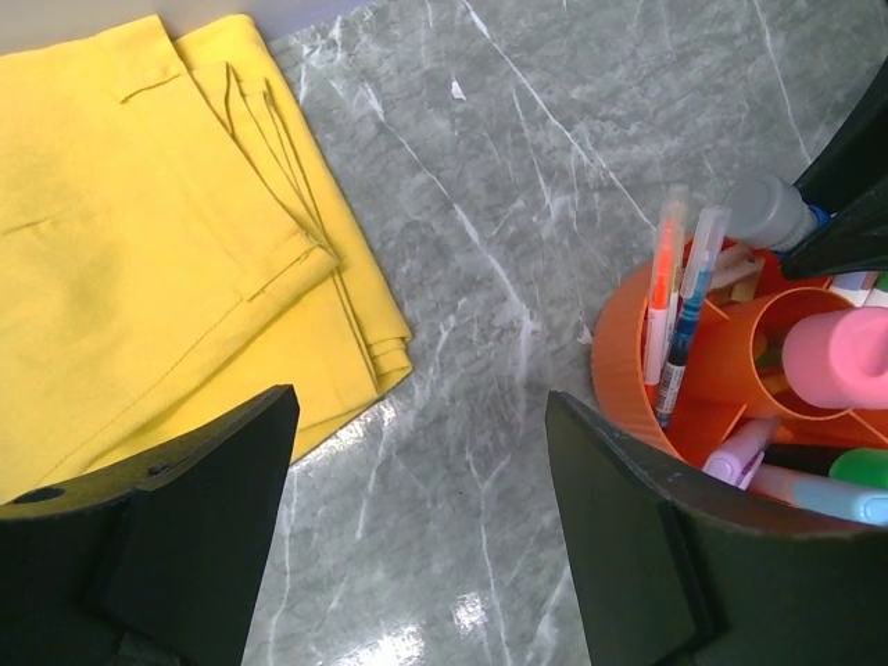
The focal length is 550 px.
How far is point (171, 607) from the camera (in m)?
0.082
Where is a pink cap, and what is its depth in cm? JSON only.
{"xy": [834, 350], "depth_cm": 21.7}
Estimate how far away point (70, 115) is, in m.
0.326
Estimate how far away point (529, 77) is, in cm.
39.2
